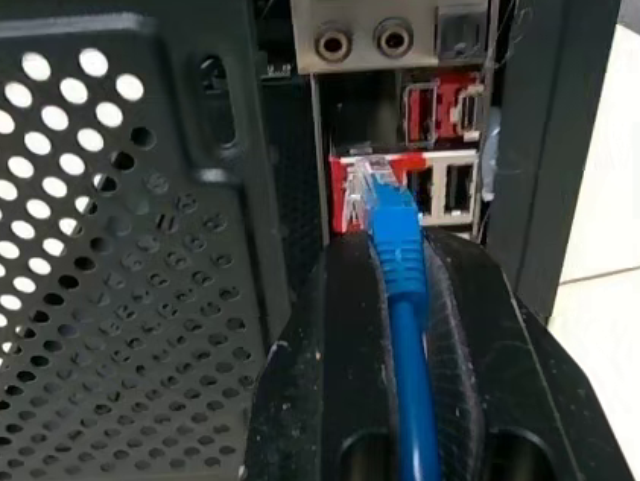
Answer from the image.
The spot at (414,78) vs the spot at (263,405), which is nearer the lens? The spot at (263,405).
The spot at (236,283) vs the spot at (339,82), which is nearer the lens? The spot at (339,82).
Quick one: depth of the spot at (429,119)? About 12.7 centimetres.
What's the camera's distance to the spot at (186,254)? About 14.1 centimetres.
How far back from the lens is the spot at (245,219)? About 13.7 centimetres.
